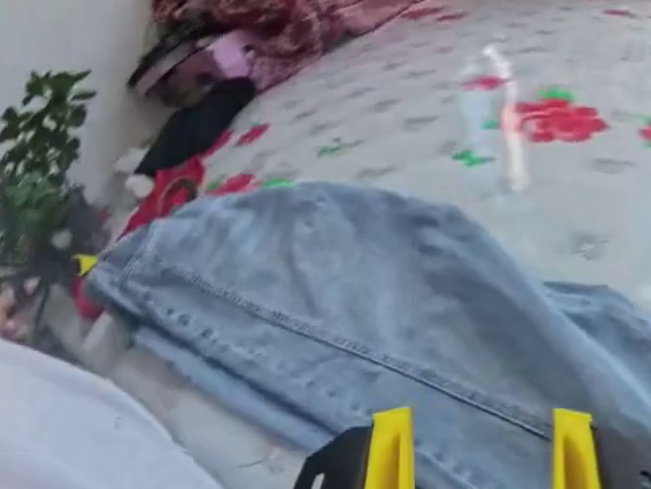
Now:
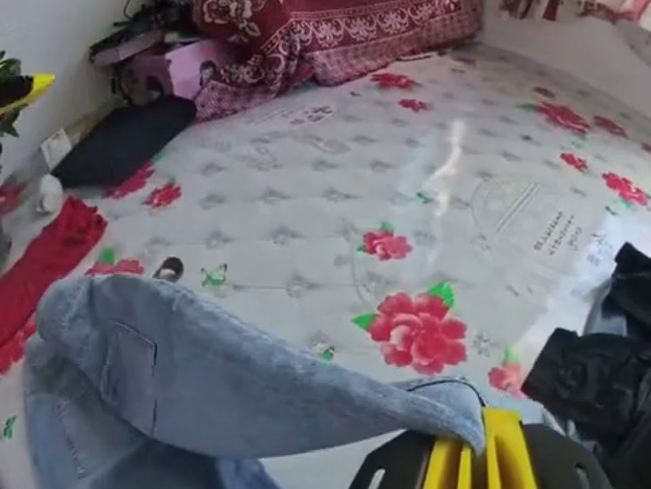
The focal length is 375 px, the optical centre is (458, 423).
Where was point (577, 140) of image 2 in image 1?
[612, 2]
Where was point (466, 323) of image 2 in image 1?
[592, 106]
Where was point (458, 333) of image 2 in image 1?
[589, 113]
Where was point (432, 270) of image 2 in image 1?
[539, 85]
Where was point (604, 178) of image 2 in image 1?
out of view
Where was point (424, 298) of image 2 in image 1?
[543, 101]
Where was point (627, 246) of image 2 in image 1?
out of view
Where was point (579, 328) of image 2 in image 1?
out of view
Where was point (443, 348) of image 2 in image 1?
[581, 123]
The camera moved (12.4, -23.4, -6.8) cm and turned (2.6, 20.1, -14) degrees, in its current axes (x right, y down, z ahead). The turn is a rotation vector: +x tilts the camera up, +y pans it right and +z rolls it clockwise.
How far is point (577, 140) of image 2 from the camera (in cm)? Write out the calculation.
Same point in image 1: (612, 2)
Lens distortion: too large to triangulate
Depth by eye: about 87.9 cm
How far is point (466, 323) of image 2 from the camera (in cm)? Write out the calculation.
Same point in image 1: (592, 106)
Lens distortion: too large to triangulate
Depth by eye: about 54.2 cm
